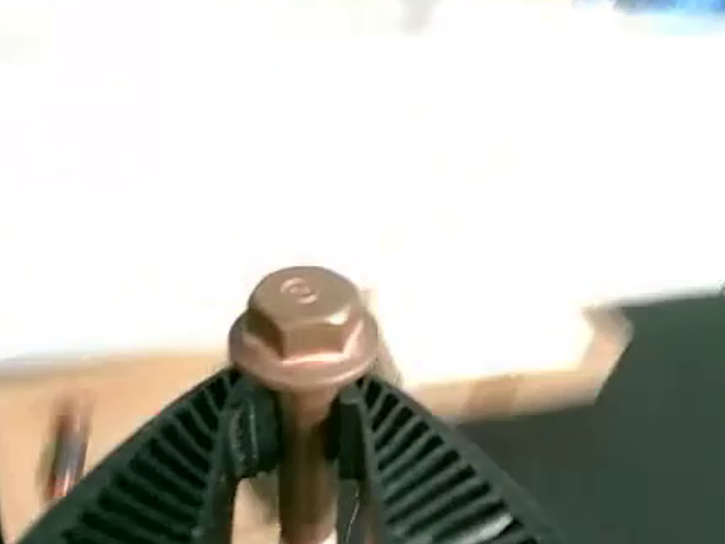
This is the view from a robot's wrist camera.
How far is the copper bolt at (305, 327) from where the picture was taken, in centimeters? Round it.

Approx. 11 cm.

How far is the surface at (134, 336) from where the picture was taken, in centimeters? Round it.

Approx. 62 cm.

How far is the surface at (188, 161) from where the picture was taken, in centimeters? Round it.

Approx. 54 cm.

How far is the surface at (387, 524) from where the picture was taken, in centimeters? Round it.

Approx. 9 cm.

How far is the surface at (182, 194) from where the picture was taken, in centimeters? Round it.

Approx. 55 cm.

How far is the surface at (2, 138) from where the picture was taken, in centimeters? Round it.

Approx. 48 cm.

